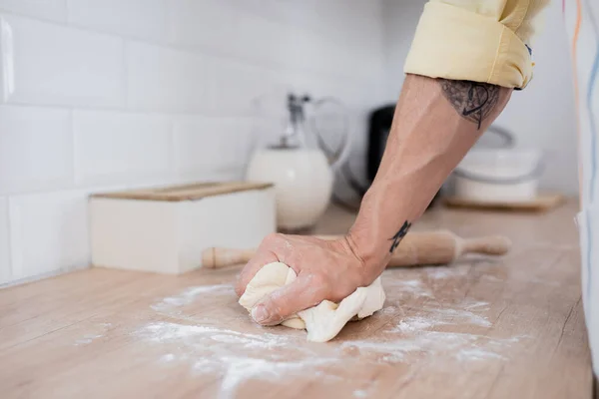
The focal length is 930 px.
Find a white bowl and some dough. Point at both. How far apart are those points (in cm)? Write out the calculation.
White bowl: at (498, 175), depth ≈ 201.1 cm
Dough: at (319, 313), depth ≈ 102.2 cm
Gap in the image plane ≈ 44.4 cm
Depth gap = 201.1 - 102.2 = 98.9 cm
Straight-line distance = √(gap in the image plane² + depth gap²) = √(44.4² + 98.9²) = 108.4 cm
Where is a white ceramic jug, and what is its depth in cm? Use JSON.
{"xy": [297, 173], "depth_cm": 150.7}
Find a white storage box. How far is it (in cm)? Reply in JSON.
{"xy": [177, 223], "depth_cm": 125.6}
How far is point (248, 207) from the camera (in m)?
1.395
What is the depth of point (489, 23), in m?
1.021
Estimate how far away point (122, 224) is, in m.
1.285
